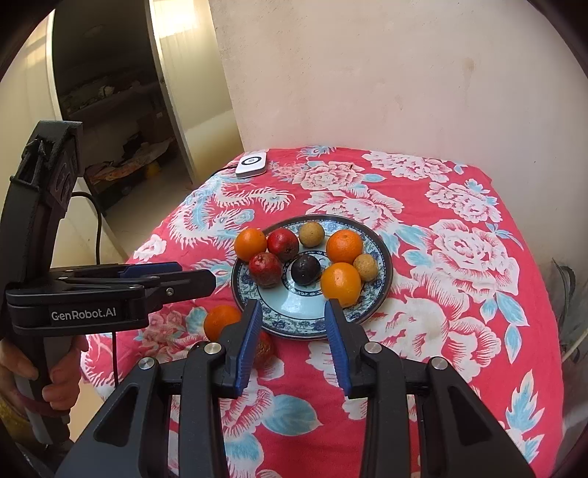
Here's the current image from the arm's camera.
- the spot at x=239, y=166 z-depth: 16.6 inches.
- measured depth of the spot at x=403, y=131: 14.6 inches.
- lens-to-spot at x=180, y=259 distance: 10.3 inches.
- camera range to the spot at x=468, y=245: 8.1 inches.
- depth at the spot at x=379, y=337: 6.2 inches.
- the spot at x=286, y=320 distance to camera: 7.0 inches.
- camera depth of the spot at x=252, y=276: 7.6 inches.
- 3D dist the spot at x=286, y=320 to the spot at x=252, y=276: 1.9 inches.
